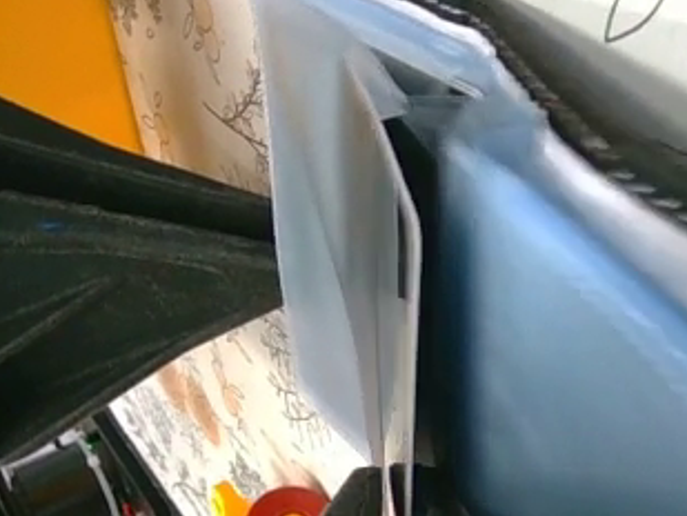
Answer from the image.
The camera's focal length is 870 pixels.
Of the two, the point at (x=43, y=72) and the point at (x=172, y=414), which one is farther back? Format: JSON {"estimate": "point at (x=172, y=414)"}
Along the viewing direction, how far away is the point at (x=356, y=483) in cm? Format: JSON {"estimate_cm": 13.0}
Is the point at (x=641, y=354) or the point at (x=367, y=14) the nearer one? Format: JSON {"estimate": "point at (x=641, y=354)"}
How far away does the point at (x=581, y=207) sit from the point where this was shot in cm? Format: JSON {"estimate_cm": 9.3}
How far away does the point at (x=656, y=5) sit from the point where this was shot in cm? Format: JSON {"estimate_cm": 9.4}
